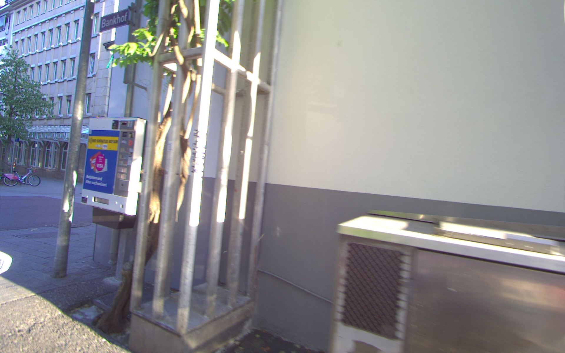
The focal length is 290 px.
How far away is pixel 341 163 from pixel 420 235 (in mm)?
828

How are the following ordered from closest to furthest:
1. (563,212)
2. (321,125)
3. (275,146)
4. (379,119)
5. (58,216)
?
(563,212)
(379,119)
(321,125)
(275,146)
(58,216)

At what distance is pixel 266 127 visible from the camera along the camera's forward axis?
2817 millimetres

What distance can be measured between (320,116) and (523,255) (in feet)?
5.79

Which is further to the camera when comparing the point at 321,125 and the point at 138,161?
the point at 138,161

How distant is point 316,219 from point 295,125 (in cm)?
88

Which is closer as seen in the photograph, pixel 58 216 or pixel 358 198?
pixel 358 198

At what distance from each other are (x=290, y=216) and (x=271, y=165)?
0.53m

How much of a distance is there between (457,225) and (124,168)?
10.5ft

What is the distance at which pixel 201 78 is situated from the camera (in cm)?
203

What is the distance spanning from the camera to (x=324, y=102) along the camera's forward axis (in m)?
2.62

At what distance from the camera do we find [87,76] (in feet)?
11.9

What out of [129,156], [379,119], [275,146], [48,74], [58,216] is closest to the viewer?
[379,119]

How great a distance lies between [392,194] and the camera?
2271 mm

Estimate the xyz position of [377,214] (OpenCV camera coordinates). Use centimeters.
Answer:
(76, 23, 235)

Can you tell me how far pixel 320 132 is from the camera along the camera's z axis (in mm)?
2638

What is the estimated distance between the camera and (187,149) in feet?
8.36

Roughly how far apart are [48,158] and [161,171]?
30.6 meters

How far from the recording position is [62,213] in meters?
8.82

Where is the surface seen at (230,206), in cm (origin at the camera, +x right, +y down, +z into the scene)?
(-50, 20, 273)

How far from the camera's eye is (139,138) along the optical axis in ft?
10.5

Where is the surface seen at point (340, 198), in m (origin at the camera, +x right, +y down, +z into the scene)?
(0.49, 0.12, 2.50)

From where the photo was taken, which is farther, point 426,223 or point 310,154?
point 310,154
